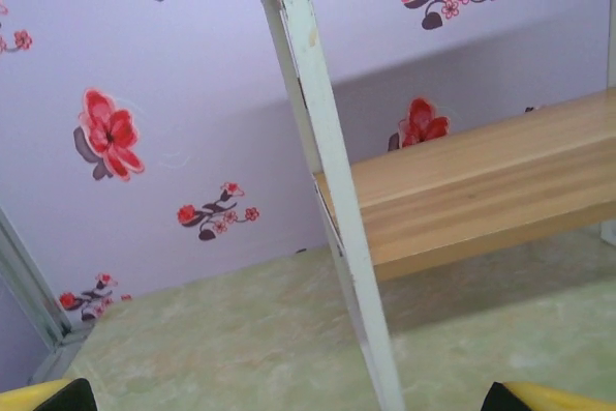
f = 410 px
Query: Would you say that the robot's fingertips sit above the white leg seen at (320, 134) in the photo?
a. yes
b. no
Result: b
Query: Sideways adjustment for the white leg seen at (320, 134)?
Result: right: 0.012 metres
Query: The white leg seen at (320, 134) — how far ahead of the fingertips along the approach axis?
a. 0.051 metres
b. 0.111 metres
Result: b
